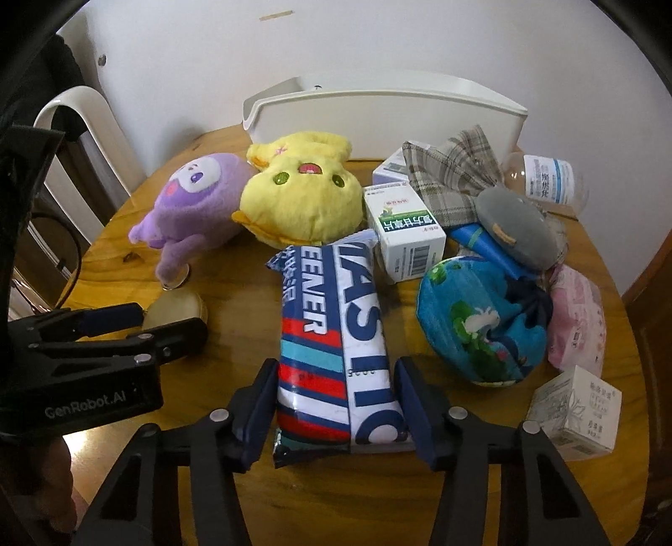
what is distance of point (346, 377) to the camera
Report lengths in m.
0.094 meters
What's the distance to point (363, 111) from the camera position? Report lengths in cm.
19.6 centimeters
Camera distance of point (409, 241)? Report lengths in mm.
128 millimeters
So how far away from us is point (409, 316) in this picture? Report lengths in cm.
14.2 centimeters
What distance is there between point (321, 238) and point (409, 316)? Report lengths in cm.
6.5 centimeters
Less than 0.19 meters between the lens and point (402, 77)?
no
